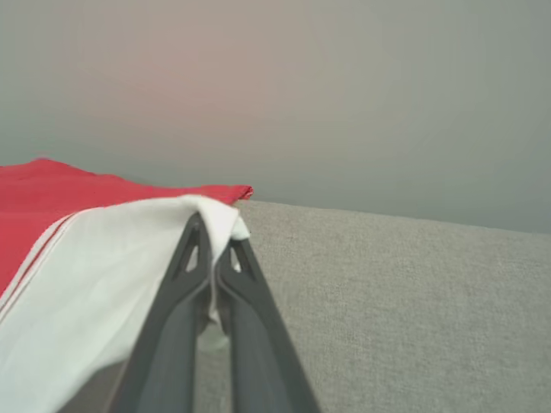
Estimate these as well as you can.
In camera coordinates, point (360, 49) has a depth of 43.7 cm.
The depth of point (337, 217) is 37.0 cm.
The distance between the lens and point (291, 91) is 48.3 cm.
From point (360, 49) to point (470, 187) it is 23.2 cm.
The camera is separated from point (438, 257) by 33.1 cm.
